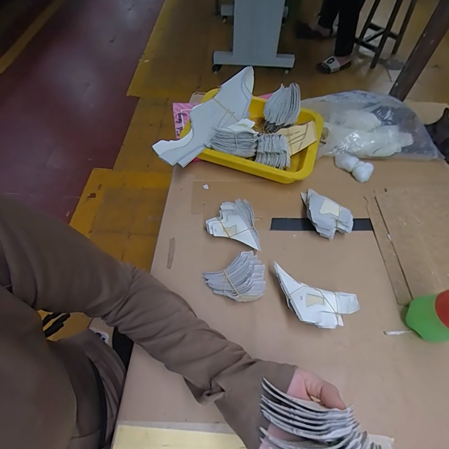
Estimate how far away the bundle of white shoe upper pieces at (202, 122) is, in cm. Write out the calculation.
Edges: (158, 157), (253, 82)
True span: about 23.4 cm
Apparent span = sqrt((253 - 158)^2 + (157 - 82)^2) = 121 px
Focal length: about 270 px
Distance = focal length * true span / apparent span = 270 * 23.4 / 121 = 52.2 cm
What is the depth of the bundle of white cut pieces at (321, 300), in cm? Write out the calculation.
Edges: (276, 275), (359, 309)
True span: about 12.9 cm
Apparent span = sqrt((359 - 276)^2 + (309 - 275)^2) = 90 px
Distance = focal length * true span / apparent span = 270 * 12.9 / 90 = 38.7 cm
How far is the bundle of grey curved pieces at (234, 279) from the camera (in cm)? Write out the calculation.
Edges: (202, 276), (264, 276)
True span: about 9.2 cm
Apparent span = 264 - 202 = 62 px
Distance = focal length * true span / apparent span = 270 * 9.2 / 62 = 40.1 cm
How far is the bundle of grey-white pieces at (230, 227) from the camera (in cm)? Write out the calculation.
Edges: (205, 225), (254, 225)
True span: about 8.3 cm
Apparent span = 254 - 205 = 49 px
Distance = focal length * true span / apparent span = 270 * 8.3 / 49 = 45.7 cm
